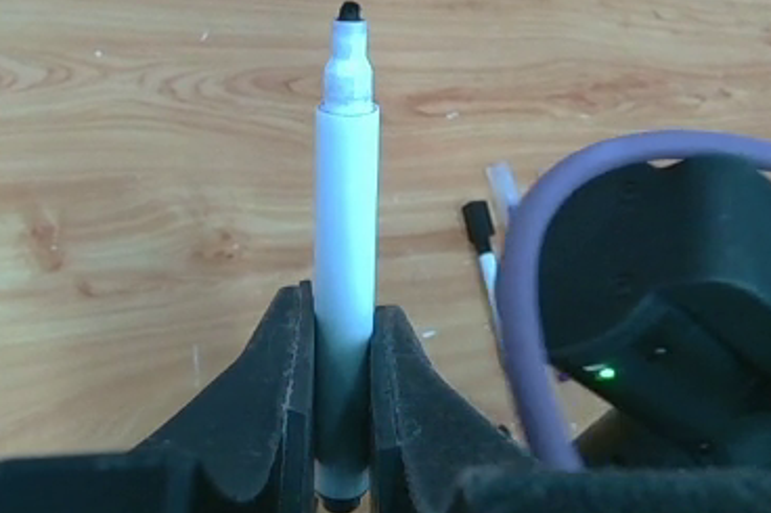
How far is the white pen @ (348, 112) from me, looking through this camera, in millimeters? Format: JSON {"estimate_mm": 110}
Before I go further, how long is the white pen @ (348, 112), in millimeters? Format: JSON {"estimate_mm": 77}
